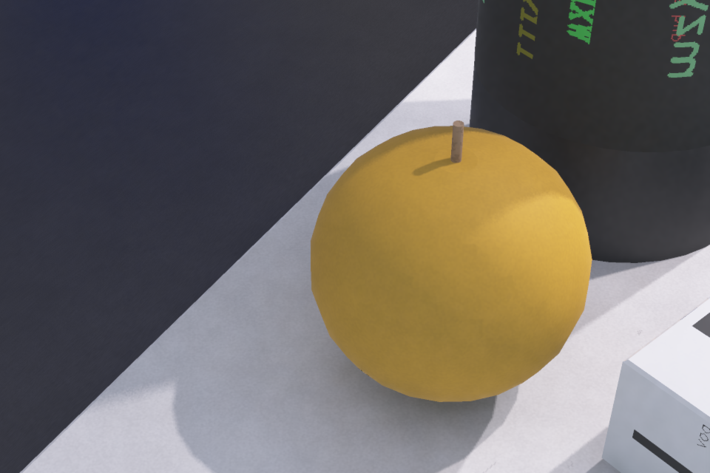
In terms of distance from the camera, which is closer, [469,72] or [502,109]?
[502,109]

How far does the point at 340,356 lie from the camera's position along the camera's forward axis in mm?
306

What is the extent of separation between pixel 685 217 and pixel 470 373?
99 mm

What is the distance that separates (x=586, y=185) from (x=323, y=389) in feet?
0.305

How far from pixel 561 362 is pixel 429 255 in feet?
0.230

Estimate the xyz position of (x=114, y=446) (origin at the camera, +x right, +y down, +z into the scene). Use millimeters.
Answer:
(-59, 52, 283)

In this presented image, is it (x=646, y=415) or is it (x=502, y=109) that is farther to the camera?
(x=502, y=109)

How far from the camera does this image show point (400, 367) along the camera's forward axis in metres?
0.264

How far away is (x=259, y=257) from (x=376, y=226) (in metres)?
0.084

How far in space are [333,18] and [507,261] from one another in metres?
1.461

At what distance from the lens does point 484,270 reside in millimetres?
252

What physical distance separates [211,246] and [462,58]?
901 mm

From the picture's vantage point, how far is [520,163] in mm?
268

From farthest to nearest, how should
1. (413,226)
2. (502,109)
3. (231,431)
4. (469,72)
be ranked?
1. (469,72)
2. (502,109)
3. (231,431)
4. (413,226)

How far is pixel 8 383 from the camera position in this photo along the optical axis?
113.8 centimetres

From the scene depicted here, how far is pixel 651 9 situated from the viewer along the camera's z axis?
0.280 metres

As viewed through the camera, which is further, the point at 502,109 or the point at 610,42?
the point at 502,109

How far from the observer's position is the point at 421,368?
0.262m

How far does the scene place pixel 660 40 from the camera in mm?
285

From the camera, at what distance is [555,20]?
0.293 meters

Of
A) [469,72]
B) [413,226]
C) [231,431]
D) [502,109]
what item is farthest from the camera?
[469,72]

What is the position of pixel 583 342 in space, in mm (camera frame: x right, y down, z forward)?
(62, 29, 309)

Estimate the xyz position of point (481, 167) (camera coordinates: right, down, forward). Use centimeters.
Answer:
(2.9, -1.6, 26.3)
